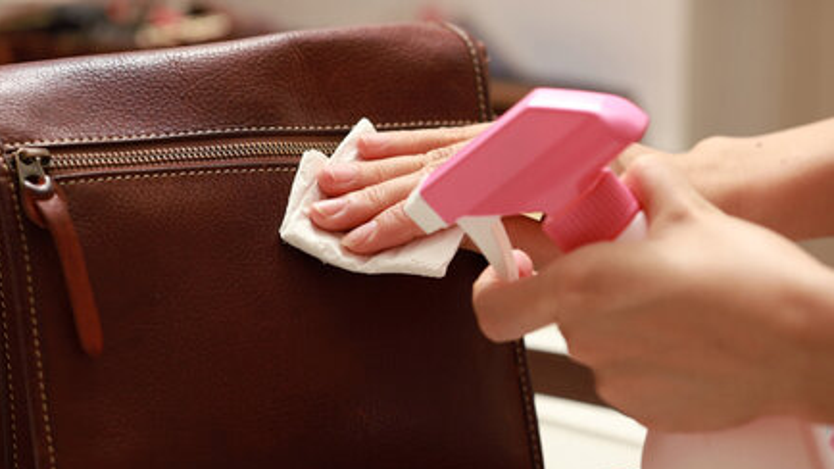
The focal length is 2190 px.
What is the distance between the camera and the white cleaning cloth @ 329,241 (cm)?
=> 106.8 cm
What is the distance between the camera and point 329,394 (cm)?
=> 107.1 cm
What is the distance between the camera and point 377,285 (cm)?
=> 108.6 cm
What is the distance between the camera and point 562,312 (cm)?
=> 88.8 cm
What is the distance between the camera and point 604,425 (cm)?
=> 127.0 cm
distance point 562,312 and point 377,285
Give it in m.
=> 0.211 m
